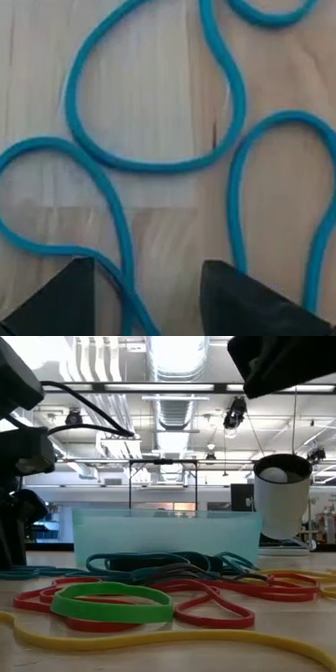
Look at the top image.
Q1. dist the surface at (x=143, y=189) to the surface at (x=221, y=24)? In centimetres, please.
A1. about 4.3 cm

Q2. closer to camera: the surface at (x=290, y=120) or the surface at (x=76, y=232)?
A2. the surface at (x=76, y=232)

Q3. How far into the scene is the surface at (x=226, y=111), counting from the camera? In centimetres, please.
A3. about 11.7 cm

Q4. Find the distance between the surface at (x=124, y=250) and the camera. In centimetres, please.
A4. about 10.3 cm

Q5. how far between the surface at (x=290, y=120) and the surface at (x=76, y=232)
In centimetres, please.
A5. about 5.6 cm

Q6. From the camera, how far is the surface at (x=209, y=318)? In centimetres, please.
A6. about 10.0 cm

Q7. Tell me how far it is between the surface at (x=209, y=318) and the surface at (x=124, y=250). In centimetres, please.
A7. about 2.1 cm

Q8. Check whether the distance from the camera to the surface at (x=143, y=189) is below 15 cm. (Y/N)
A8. Y

